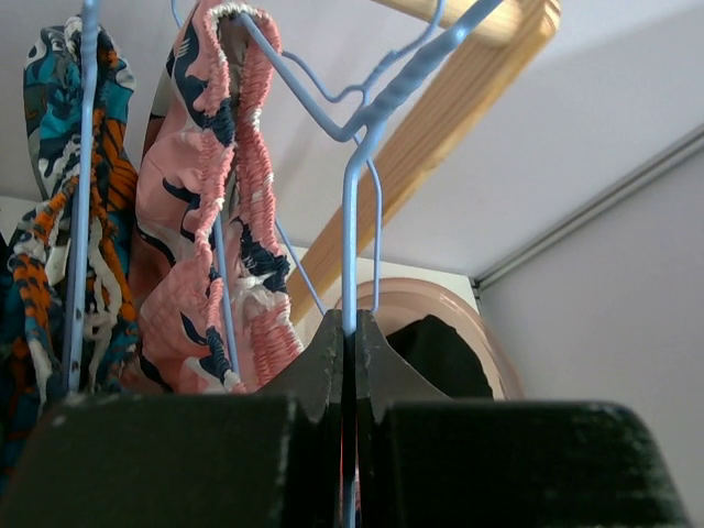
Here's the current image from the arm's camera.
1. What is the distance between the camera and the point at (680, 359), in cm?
Around 71.3 cm.
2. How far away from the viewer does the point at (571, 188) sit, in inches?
Roughly 32.0 in from the viewpoint.
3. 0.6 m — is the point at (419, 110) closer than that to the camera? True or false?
true
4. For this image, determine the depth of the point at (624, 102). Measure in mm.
637 mm from the camera.
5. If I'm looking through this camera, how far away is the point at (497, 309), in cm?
Depth: 105.9 cm.
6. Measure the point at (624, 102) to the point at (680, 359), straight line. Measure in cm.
Best guess: 43.1 cm.
